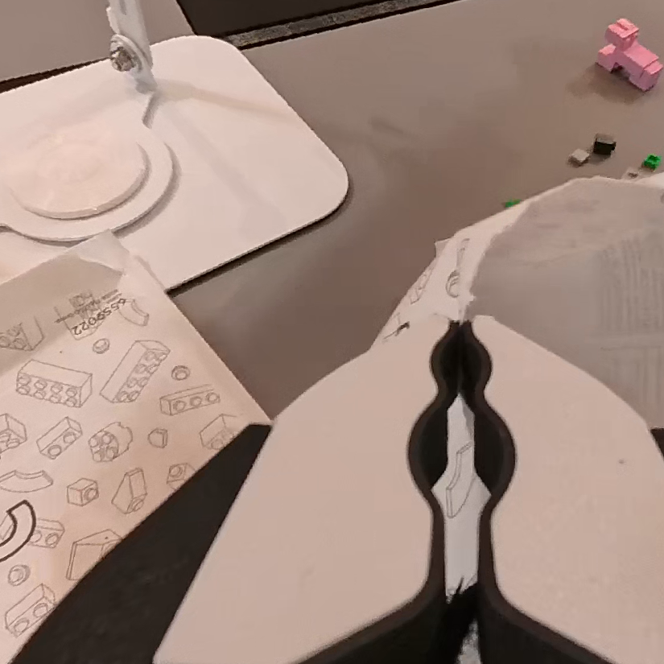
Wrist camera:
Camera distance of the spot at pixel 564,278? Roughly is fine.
0.14 m

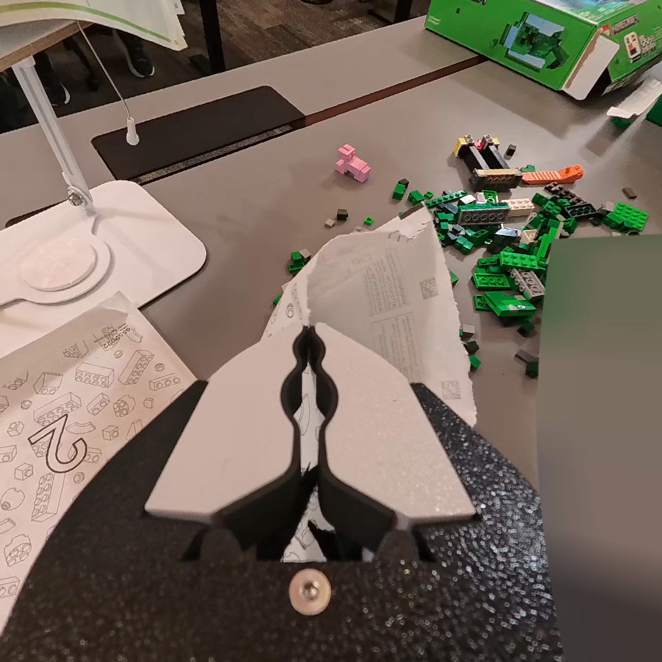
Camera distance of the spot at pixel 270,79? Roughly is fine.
0.52 m

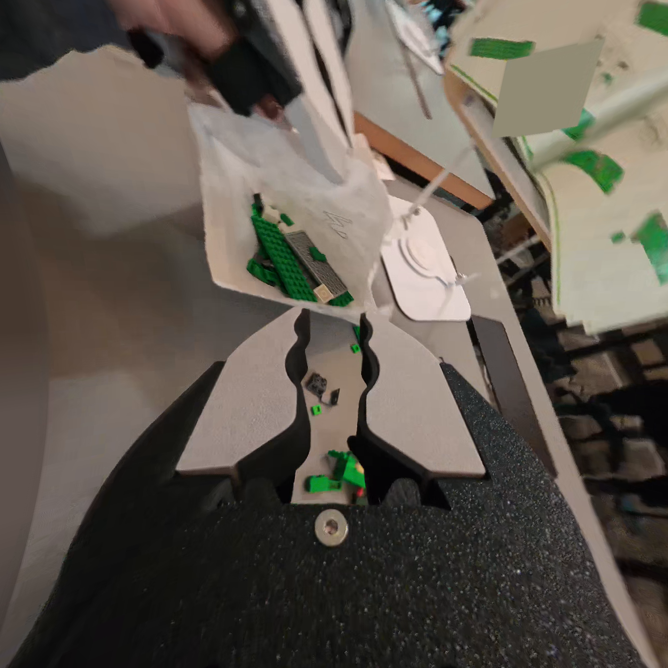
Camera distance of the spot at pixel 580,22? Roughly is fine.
0.24 m

